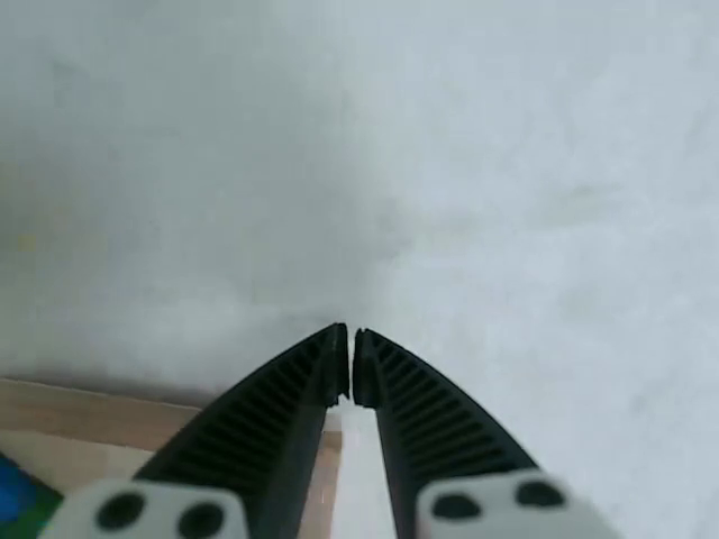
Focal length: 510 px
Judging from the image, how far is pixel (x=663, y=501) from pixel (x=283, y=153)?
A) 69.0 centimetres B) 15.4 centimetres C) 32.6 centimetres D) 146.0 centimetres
B
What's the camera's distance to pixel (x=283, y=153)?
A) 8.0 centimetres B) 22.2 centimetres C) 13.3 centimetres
C
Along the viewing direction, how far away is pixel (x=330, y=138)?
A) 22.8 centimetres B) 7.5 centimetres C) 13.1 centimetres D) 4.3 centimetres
C
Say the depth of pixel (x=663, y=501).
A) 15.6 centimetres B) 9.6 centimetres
A
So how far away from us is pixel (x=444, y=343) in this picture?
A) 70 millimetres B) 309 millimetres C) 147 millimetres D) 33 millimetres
C
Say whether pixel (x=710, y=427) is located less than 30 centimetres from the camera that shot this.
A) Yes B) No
A
